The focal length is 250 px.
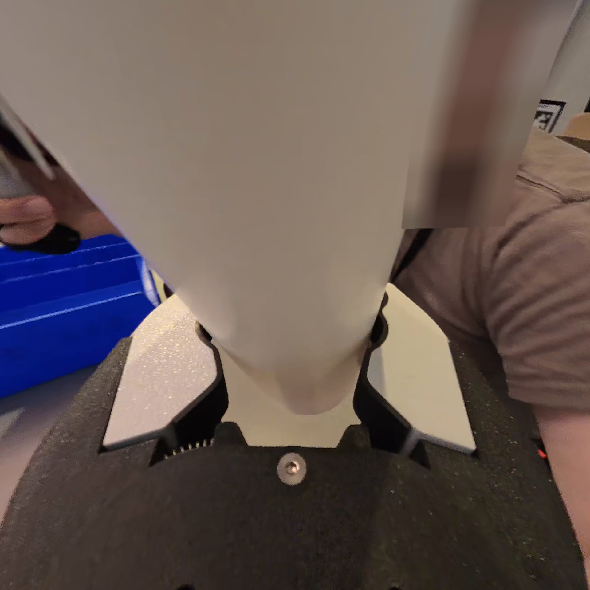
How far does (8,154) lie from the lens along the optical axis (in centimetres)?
16.5

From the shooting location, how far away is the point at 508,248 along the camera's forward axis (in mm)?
235

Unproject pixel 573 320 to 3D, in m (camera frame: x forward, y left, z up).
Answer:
(0.193, -0.217, -0.020)

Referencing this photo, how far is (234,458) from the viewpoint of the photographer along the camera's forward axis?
51 millimetres

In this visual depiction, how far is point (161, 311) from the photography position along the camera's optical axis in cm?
9.8

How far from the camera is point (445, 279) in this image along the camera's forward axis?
31.4 cm

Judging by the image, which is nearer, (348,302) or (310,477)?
(310,477)

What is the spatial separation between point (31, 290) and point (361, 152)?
57.5 cm

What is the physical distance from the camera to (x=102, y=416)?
2.42 inches

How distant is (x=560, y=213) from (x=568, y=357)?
0.396 ft

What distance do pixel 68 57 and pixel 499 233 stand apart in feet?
1.037

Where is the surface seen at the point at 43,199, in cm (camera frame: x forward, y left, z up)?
(17.7, 18.0, 6.8)

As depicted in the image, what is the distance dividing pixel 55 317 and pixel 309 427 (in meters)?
0.304

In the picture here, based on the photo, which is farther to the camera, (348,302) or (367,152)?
(348,302)

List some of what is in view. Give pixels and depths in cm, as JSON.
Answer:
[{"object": "white bottle", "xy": [255, 159], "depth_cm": 3.8}]

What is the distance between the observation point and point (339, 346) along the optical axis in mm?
86

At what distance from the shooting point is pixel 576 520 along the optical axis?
17.8cm
